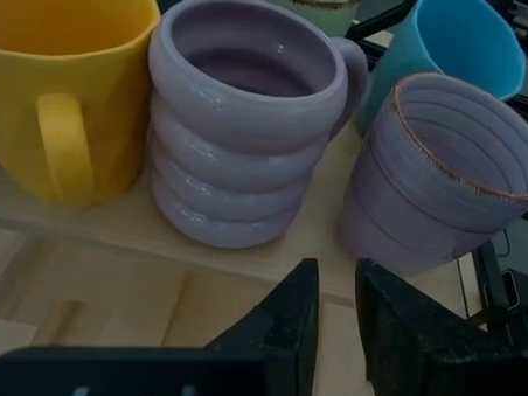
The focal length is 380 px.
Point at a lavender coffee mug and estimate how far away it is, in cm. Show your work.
Location: (437, 133)
Opposite edges: (413, 274), (486, 93)
Apparent span = sqrt((486 - 413)**2 + (274 - 93)**2) = 195 px
True span ~ 10.9 cm
Depth = focal length * true span / apparent span = 380 * 10.9 / 195 = 21.2 cm
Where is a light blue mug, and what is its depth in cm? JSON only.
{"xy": [454, 41], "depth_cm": 27.6}
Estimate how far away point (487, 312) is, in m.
0.431
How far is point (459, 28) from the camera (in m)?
0.273
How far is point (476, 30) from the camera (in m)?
0.269
